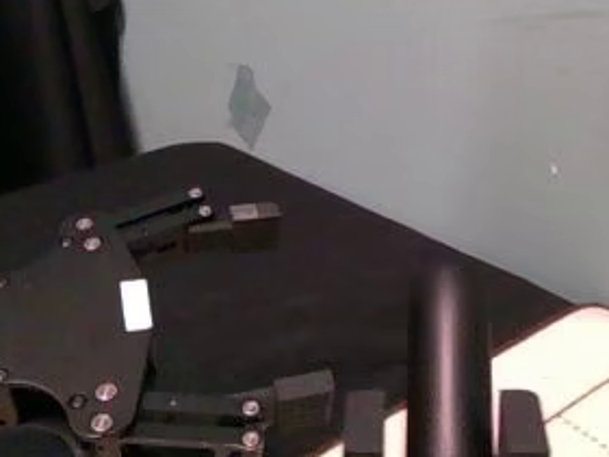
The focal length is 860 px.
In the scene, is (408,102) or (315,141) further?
(315,141)

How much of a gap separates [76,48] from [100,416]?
27.52 inches

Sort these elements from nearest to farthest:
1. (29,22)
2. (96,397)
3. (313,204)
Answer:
(96,397) < (313,204) < (29,22)

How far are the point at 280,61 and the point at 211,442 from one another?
0.481 metres

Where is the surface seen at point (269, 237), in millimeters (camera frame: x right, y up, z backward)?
(-12, -3, -323)

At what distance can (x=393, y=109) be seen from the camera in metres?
0.594

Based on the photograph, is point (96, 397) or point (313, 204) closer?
point (96, 397)

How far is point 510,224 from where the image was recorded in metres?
0.533

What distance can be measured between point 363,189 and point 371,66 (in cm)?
10.2

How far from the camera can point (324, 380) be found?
0.916 feet

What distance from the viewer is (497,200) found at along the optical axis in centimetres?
53.5

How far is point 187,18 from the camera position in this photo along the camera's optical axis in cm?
80.5

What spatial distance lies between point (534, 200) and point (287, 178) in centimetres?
23.2

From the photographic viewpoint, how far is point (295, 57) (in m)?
0.678

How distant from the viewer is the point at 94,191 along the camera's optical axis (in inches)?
27.64

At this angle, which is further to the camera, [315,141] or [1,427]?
[315,141]

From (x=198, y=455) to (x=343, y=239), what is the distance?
12.71 inches

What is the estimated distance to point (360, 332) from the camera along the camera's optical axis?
0.484 meters

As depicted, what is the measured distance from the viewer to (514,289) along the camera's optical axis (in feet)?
1.614

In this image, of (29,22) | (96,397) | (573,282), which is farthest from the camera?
(29,22)

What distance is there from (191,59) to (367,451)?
71.1 centimetres

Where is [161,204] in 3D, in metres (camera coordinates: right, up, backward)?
(-0.051, 0.009, -0.321)

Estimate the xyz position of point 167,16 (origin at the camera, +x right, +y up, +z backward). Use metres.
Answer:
(-0.132, 0.208, -0.839)
